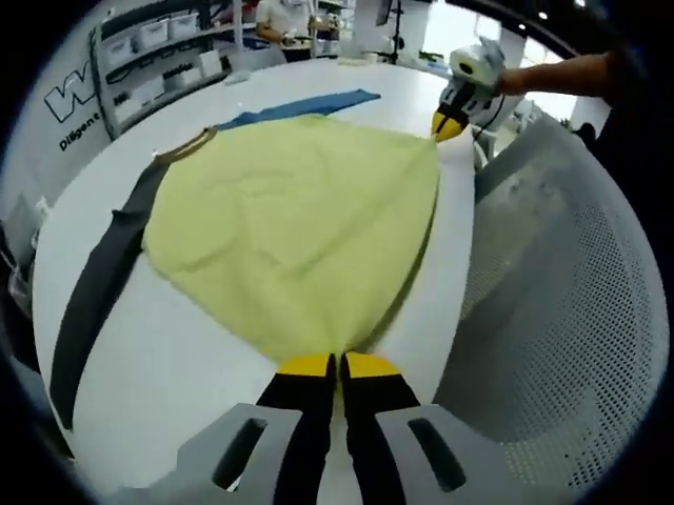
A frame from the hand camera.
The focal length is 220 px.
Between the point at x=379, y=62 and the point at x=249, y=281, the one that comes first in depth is the point at x=249, y=281.
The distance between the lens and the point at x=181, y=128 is 384 millimeters.
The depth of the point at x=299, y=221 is 208 millimeters.
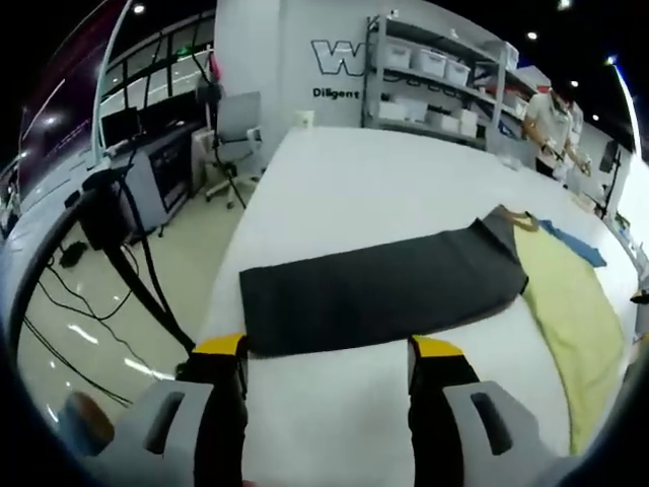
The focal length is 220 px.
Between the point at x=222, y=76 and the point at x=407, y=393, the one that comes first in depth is the point at x=407, y=393.
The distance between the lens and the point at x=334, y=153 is 499 millimeters.
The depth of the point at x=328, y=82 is 1946 millimeters.
